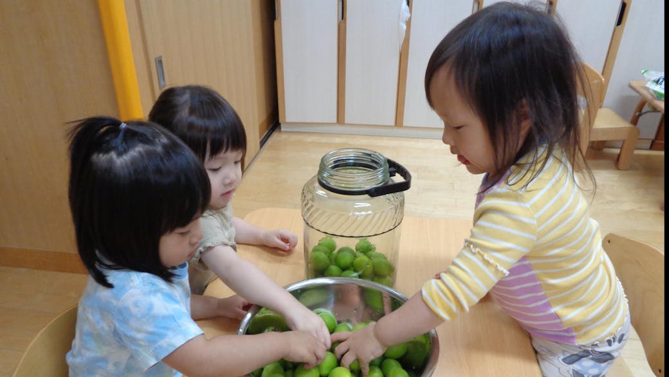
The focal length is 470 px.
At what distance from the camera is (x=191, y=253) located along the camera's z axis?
685mm

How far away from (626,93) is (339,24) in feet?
5.78

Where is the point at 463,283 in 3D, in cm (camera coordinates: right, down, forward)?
(17, 13, 62)

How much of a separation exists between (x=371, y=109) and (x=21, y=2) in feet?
6.63

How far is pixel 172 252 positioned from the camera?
63 cm

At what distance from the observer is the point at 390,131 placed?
309 centimetres

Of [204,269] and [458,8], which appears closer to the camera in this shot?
[204,269]

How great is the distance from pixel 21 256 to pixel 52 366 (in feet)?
4.47

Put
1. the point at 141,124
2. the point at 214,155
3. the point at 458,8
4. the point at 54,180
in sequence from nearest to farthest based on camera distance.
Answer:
the point at 141,124 < the point at 214,155 < the point at 54,180 < the point at 458,8

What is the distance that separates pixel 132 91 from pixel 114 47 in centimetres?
13

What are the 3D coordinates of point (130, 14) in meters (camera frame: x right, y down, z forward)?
(-0.60, -0.51, 1.37)

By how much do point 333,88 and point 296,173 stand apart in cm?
67

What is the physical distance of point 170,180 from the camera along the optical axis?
58 cm

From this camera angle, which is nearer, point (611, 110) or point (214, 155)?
point (214, 155)

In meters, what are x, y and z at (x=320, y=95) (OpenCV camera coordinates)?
(-0.09, -0.60, 2.99)

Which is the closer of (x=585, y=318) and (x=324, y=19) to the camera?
(x=585, y=318)

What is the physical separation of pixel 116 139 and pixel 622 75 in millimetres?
2988

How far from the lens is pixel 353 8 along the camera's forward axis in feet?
8.88

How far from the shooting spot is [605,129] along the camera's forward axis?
2.61 metres

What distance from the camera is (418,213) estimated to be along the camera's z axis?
7.36 feet

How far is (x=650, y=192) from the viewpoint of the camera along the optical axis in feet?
8.11

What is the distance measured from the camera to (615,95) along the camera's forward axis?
9.25 feet

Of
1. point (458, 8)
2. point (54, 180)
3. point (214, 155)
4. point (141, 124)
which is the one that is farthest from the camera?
point (458, 8)
